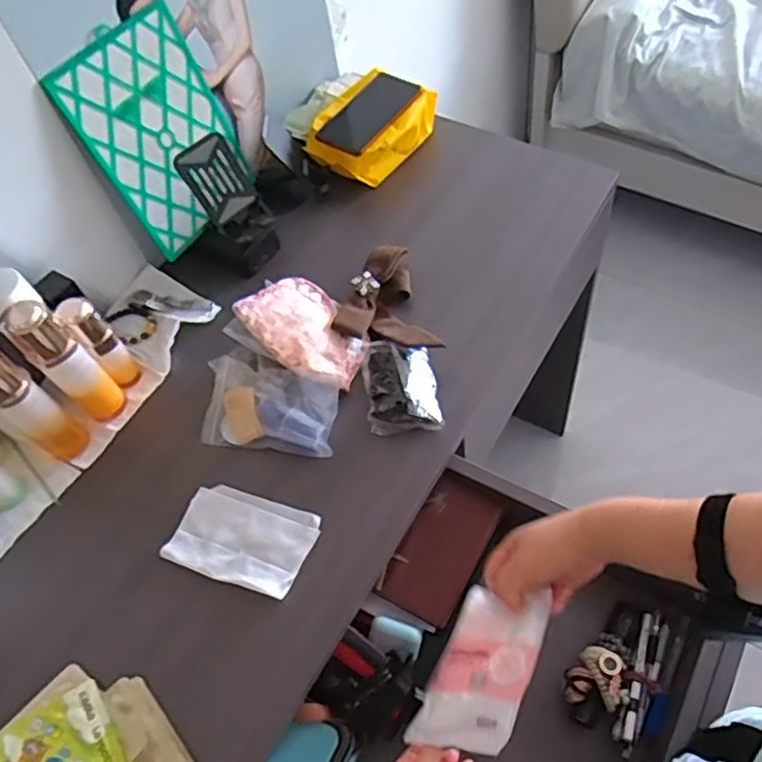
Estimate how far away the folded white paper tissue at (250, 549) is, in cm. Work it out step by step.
Edge pixels: (181, 519), (306, 558)
Physical size ~ 13.3 cm
Size in the image = sqrt((306 - 181)**2 + (558 - 519)**2) = 131 px
Focal length ~ 650 px
Distance from the camera = focal length * physical size / size in the image = 650 * 13.3 / 131 = 66.0 cm
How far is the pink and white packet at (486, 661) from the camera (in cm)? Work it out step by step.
Edge pixels: (541, 590), (481, 755)
Physical size ~ 15.0 cm
Size in the image = sqrt((541 - 481)**2 + (755 - 590)**2) = 176 px
Distance from the camera = focal length * physical size / size in the image = 650 * 15.0 / 176 = 55.4 cm
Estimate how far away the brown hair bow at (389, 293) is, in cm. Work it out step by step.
Edge pixels: (373, 250), (444, 346)
Physical size ~ 14.4 cm
Size in the image = sqrt((444 - 373)**2 + (346 - 250)**2) = 119 px
Distance from the camera = focal length * physical size / size in the image = 650 * 14.4 / 119 = 78.7 cm
